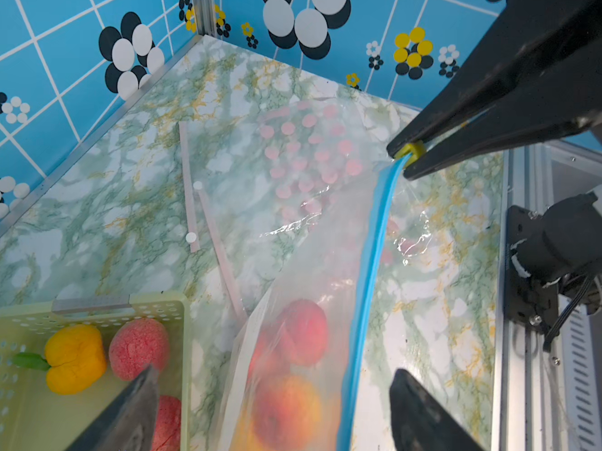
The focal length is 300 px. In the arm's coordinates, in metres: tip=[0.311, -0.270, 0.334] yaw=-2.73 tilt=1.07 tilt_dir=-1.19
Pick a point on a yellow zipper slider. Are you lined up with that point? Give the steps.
Yellow zipper slider: at (411, 150)
Going straight down, the gripper lands at: (254, 421)
Gap right in the picture: about 0.065 m
Gap up in the picture: about 0.089 m
Picture right, in the arm's axes = (cos(yaw), sin(yaw)) = (cos(-2.73), sin(-2.73)) = (-0.916, -0.400)
Picture up, in the arm's axes = (-sin(yaw), cos(yaw)) = (0.400, -0.916)
Move = gap right * picture right + gap up * picture up = 0.065 * (-0.916, -0.400) + 0.089 * (0.400, -0.916) = (-0.024, -0.108) m
New position = tip + move = (0.311, -0.270) + (-0.024, -0.108) = (0.287, -0.378) m
Length of the move = sqrt((-0.024)^2 + (-0.108)^2) = 0.111 m
Lined up (within 0.02 m)? 0.111 >= 0.02, so no
